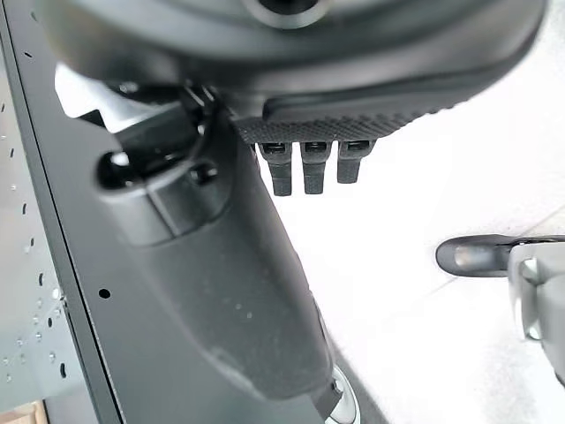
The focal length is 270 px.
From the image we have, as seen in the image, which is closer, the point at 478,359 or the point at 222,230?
the point at 222,230

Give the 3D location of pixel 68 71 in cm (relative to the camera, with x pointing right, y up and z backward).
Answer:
(-4.0, 2.8, -5.0)

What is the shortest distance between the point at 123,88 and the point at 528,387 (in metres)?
0.60

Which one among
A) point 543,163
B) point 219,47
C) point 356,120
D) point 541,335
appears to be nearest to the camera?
point 219,47

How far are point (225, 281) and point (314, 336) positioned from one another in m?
0.04

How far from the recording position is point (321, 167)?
0.15 m

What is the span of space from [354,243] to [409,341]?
0.20 meters

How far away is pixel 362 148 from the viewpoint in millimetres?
114

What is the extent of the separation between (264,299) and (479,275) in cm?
49.1

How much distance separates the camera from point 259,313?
74 mm

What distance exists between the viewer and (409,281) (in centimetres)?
48.1

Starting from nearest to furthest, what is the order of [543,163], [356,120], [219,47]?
[219,47] → [356,120] → [543,163]

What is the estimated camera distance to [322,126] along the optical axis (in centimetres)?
7.0

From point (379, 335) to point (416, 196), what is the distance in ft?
0.87

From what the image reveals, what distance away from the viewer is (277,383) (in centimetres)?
8.8

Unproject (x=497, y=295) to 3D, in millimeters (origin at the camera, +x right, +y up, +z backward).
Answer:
(349, -117, -420)

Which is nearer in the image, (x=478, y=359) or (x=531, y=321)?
(x=531, y=321)

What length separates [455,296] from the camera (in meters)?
0.45

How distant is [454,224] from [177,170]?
20.42 inches

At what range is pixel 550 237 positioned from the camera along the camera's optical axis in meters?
0.39

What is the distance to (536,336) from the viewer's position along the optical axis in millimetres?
256

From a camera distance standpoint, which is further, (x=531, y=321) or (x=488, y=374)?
(x=488, y=374)

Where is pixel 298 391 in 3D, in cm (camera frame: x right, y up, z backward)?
(0.7, -6.0, -9.4)
